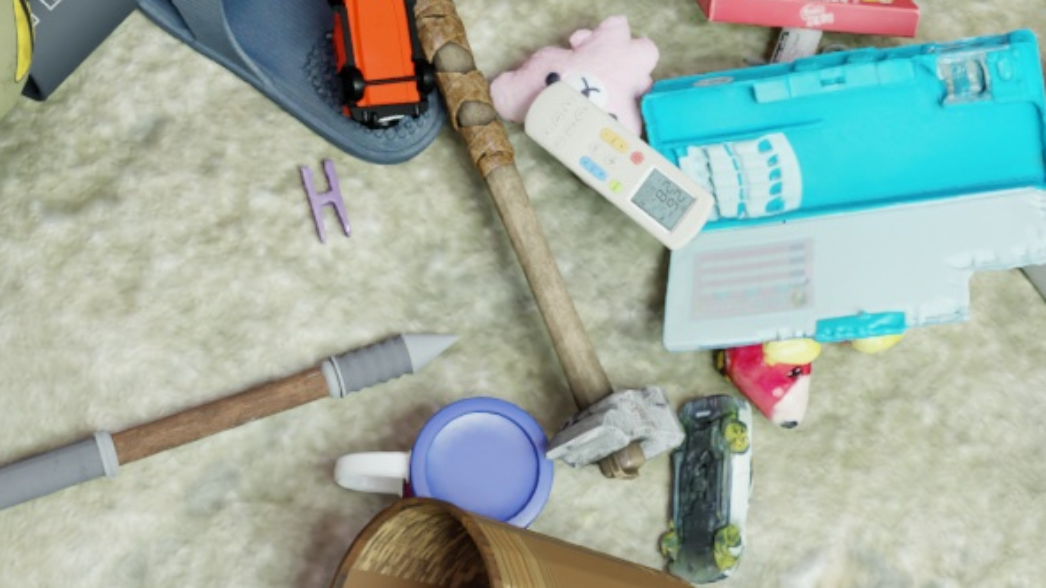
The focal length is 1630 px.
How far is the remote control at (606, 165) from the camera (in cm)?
93.0
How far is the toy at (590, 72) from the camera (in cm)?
98.4
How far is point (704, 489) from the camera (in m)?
0.89
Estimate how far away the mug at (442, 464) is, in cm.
86.9
